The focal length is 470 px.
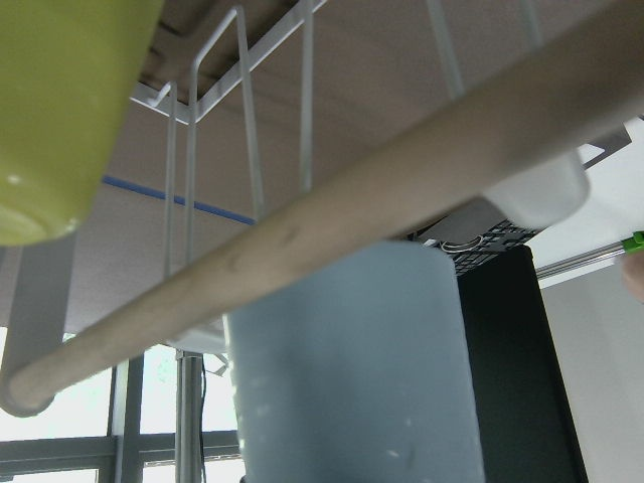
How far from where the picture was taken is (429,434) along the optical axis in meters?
0.097

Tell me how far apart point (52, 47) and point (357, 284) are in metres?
0.071

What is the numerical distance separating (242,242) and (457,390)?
0.060 meters

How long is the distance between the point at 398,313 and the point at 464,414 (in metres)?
0.029

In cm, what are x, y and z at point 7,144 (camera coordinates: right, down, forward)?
(-5.0, -1.5, 7.3)

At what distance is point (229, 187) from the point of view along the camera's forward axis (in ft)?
1.218

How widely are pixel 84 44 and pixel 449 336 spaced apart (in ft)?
0.311

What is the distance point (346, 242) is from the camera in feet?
0.244

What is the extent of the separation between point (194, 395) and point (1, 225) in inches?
26.58

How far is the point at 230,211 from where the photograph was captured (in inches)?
15.98

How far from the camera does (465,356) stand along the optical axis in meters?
0.114

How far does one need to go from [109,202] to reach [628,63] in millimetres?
382

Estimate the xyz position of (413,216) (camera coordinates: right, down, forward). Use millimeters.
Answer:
(13, -3, 69)

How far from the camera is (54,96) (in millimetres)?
78

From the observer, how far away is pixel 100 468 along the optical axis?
184.5 cm

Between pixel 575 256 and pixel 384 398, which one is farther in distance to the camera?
pixel 575 256

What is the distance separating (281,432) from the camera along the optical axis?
9.9 centimetres

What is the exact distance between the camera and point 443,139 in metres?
0.061

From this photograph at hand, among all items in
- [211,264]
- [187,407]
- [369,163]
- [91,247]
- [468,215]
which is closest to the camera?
[369,163]

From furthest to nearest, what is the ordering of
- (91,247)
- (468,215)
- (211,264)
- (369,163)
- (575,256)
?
(575,256) → (468,215) → (91,247) → (211,264) → (369,163)

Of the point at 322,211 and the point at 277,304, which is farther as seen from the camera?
the point at 277,304

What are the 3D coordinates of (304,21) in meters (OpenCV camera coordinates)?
(-0.009, -0.107, 0.227)

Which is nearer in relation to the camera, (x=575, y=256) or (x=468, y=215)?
(x=468, y=215)
